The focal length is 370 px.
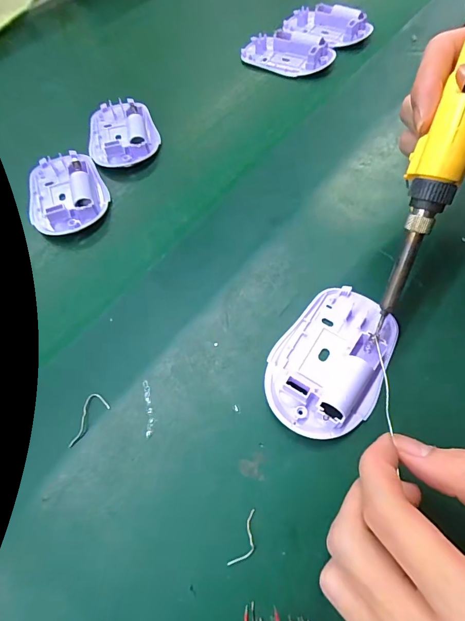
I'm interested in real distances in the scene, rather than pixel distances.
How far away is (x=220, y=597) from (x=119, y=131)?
1.161 ft

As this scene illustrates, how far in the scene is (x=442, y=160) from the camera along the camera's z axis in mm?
167

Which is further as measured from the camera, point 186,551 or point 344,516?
point 186,551

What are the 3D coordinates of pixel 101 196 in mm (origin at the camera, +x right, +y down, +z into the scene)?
(-105, -91, 295)

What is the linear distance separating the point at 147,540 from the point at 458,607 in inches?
5.24

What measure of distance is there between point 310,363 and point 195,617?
0.445 ft

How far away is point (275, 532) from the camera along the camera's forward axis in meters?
0.18

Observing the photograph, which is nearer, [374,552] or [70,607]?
[374,552]

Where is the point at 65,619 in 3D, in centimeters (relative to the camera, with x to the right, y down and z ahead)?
(-7.7, 14.2, 17.0)

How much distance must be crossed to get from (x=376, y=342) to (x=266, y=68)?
1.047ft

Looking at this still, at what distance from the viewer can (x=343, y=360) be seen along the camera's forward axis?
0.22m

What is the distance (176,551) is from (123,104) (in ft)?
1.19

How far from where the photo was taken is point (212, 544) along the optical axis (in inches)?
7.09

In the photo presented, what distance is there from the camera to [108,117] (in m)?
0.34

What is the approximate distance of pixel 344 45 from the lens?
39.0 centimetres

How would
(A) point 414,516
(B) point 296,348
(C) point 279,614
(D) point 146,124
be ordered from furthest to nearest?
(D) point 146,124
(B) point 296,348
(C) point 279,614
(A) point 414,516

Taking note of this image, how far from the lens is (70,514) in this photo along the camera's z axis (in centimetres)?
19.1

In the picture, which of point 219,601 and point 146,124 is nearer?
point 219,601

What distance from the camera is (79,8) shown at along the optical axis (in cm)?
47.7

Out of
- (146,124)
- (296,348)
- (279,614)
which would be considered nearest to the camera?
(279,614)

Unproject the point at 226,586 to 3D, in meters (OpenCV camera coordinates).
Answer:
(-0.003, 0.128, 0.172)

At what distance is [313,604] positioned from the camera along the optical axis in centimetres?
16.8

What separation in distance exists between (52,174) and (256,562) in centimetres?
31.5
